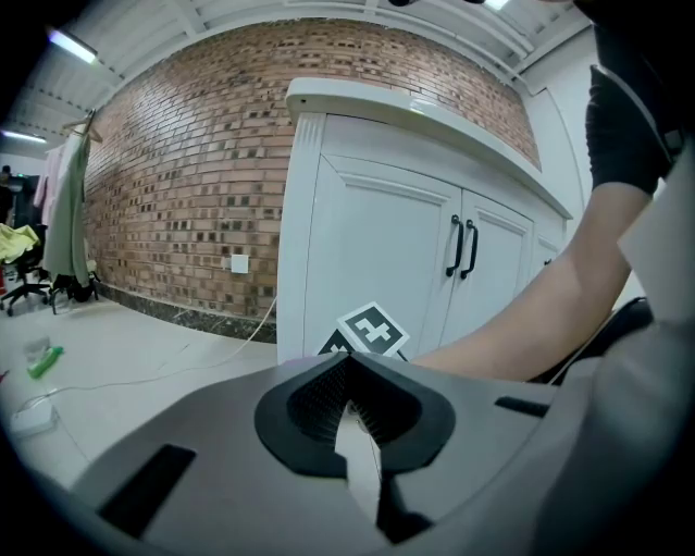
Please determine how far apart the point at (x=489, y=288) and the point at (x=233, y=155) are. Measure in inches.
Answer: 44.2
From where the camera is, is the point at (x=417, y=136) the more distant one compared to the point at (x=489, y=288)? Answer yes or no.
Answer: no
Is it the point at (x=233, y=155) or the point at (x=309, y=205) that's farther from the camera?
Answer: point at (x=233, y=155)
